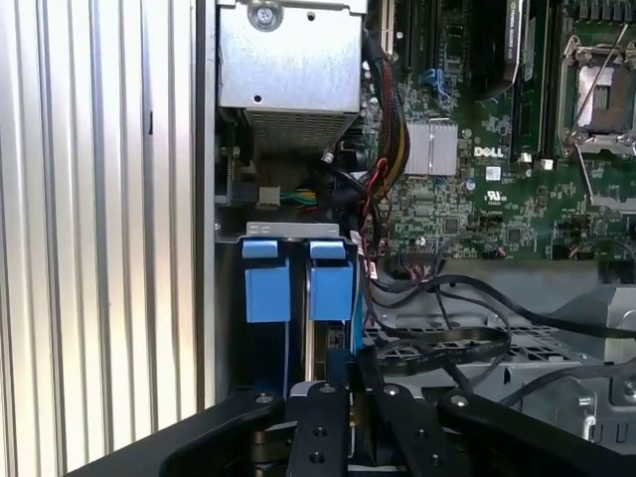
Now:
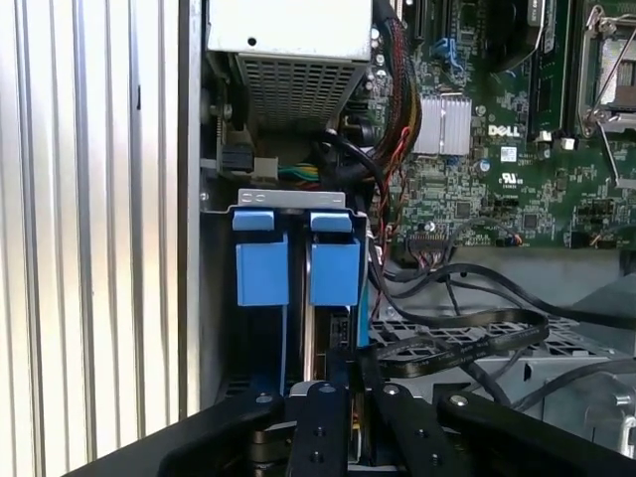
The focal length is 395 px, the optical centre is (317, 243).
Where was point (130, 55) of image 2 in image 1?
[143, 85]
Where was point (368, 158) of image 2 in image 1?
[360, 185]
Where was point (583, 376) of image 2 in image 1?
[555, 379]
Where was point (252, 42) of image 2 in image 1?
[258, 99]
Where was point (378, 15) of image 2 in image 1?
[368, 56]
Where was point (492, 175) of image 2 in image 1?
[478, 193]
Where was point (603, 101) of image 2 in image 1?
[580, 124]
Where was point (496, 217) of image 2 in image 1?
[482, 231]
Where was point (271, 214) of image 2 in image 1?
[275, 243]
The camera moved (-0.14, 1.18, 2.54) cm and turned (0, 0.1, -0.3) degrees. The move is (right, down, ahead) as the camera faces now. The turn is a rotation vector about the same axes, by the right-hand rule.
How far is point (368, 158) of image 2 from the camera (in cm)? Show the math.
Same point in image 1: (360, 185)
Lens distortion: small
With the camera's turn undone = (360, 185) rotated by (0, -0.1, 0.3) degrees = (360, 185)
Disparity in y = 185 − 158 = 27 px
Pixels from centre = 185 − 243 = -58 px
Depth = (focal length × move down − pixels from centre × move ahead) ÷ disparity = (395 × 1.18 − (-58) × 2.54) ÷ 27 = (466.1 − (-147.32)) ÷ 27 = 613.42 ÷ 27 = 22.7 cm
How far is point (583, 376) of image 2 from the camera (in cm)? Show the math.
Same point in image 1: (555, 379)
Lens distortion: small
With the camera's turn undone = (555, 379) rotated by (0, -0.1, 0.3) degrees = (553, 380)
Disparity in x = 553 − 583 = -30 px
Pixels from centre = 553 − 317 = 236 px
Depth = (focal length × move right − pixels from centre × move ahead) ÷ disparity = (395 × (-0.14) − 236 × 2.54) ÷ (-30) = (-55.3 − 599.44) ÷ (-30) = -654.74 ÷ (-30) = 21.8 cm
